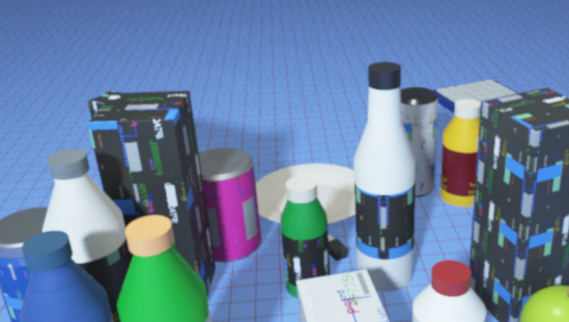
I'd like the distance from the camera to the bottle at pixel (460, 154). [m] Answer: approximately 0.760 metres
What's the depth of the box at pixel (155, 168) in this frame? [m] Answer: approximately 0.585 metres
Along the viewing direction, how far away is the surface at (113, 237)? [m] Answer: approximately 0.545 metres
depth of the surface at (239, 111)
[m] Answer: approximately 1.124 metres
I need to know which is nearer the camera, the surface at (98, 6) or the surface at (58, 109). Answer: the surface at (58, 109)
